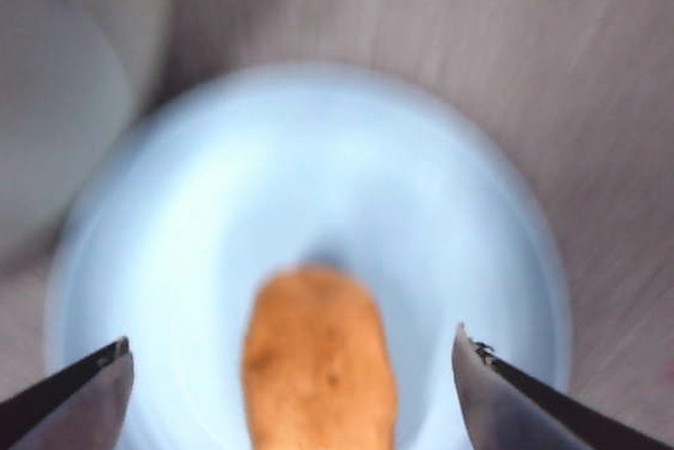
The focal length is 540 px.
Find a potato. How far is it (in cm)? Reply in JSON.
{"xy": [319, 396], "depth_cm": 17.5}
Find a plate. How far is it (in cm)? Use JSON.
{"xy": [203, 262], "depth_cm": 23.6}
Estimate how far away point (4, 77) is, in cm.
15.8
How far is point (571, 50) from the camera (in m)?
0.240
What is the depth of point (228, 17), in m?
0.251
